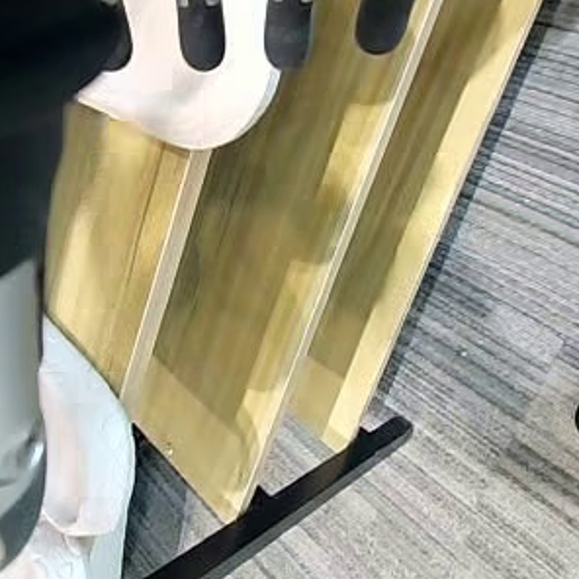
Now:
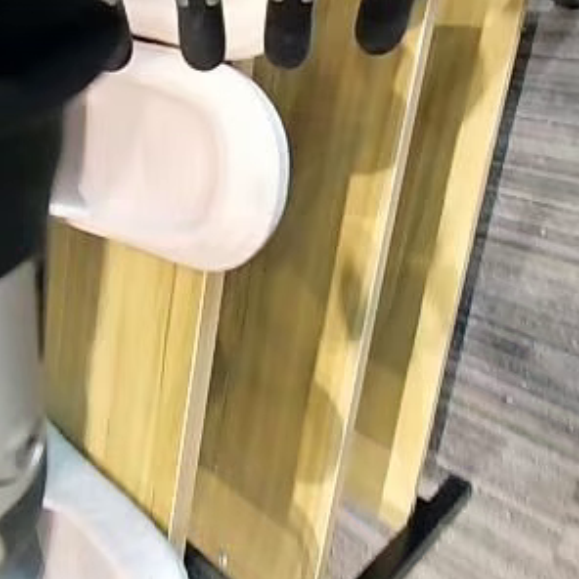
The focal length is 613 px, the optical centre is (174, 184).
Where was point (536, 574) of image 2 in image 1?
[459, 514]
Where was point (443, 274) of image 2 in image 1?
[420, 231]
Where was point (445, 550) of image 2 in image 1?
[376, 481]
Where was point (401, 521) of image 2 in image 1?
[341, 445]
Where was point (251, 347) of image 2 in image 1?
[226, 260]
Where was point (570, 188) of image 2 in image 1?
[561, 162]
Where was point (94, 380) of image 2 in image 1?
[73, 255]
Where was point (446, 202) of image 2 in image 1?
[439, 156]
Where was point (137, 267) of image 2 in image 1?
[128, 151]
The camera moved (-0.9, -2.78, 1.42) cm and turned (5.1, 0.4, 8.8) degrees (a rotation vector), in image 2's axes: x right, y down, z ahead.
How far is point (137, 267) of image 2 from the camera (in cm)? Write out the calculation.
Same point in image 1: (128, 151)
Lens distortion: small
Without the rotation = (128, 151) rotated by (-5.1, -0.4, -8.8) degrees = (123, 213)
Shift in y = 213 - 267 = -54 px
Pixels from centre = 213 - 184 = 29 px
Depth = (focal length × move down - pixels from centre × move ahead) / shift = (613 × (-2.78) - 29 × 1.42) / (-54) = (-1704.14 - 41.18) / (-54) = -1745.32 / (-54) = 32.3 cm
